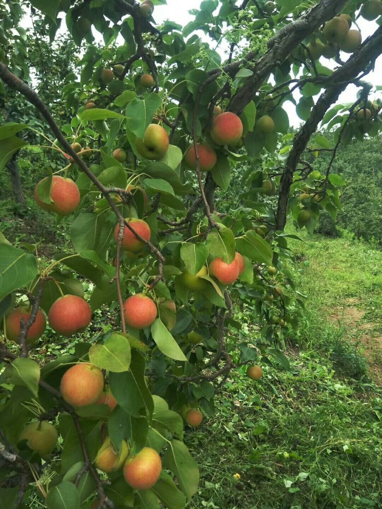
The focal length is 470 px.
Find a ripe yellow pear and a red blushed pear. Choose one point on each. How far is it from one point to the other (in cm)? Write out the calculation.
Ripe yellow pear: at (111, 456), depth ≈ 69.3 cm
Red blushed pear: at (60, 196), depth ≈ 77.3 cm
Gap across the image ≈ 40.6 cm
Depth gap = 77.3 − 69.3 = 8.0 cm
Straight-line distance = √(gap across the image² + depth gap²) = √(40.6² + 8.0²) = 41.4 cm
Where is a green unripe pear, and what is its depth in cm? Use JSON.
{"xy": [40, 437], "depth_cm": 75.1}
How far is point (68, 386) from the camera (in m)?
0.648
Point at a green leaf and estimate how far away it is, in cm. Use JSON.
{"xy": [132, 388], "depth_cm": 65.5}
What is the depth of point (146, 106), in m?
0.846
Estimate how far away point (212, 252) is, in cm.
82.6
